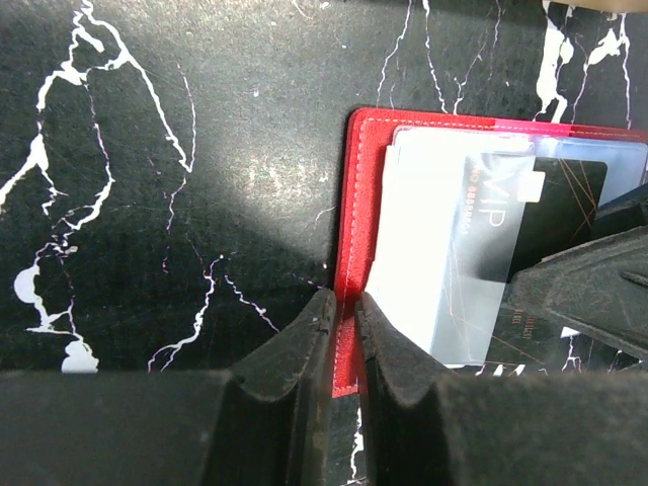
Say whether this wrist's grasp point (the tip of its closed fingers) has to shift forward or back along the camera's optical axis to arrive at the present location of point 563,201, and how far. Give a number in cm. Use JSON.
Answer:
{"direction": "forward", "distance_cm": 2.3}

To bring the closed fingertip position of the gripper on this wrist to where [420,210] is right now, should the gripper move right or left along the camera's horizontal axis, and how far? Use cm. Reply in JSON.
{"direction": "right", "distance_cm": 2.7}

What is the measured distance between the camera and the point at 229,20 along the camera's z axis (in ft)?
0.352

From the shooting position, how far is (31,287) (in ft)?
0.360

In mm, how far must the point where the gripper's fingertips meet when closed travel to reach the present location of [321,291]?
10

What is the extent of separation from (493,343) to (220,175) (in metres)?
0.134

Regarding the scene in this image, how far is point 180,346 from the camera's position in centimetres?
13.3

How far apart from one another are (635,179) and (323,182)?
153mm

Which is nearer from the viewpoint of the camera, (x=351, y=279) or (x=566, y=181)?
(x=351, y=279)

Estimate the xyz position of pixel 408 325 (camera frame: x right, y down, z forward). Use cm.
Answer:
(3.2, 3.1, 16.4)

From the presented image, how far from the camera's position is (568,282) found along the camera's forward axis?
0.460 feet

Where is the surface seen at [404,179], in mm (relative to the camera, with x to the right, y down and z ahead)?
(26, -21, 142)

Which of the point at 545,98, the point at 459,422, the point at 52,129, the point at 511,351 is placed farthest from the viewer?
the point at 511,351

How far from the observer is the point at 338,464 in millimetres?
186

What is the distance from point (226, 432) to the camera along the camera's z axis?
0.039 metres

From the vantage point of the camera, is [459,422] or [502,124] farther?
[502,124]

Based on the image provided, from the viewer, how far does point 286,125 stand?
122mm

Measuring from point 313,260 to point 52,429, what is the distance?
0.368 feet

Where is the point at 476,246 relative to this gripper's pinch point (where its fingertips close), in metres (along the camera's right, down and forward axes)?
(0.051, -0.018, 0.013)

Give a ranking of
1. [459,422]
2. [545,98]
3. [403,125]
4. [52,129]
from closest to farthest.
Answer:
[459,422] < [52,129] < [403,125] < [545,98]

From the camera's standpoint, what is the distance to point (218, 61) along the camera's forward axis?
10.9 cm

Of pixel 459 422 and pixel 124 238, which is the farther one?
pixel 124 238

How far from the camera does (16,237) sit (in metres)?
0.105

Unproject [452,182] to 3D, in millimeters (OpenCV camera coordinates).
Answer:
(45, -21, 150)

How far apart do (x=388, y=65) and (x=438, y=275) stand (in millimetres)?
76

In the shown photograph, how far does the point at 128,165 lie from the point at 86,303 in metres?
0.038

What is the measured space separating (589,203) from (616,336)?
0.065 metres
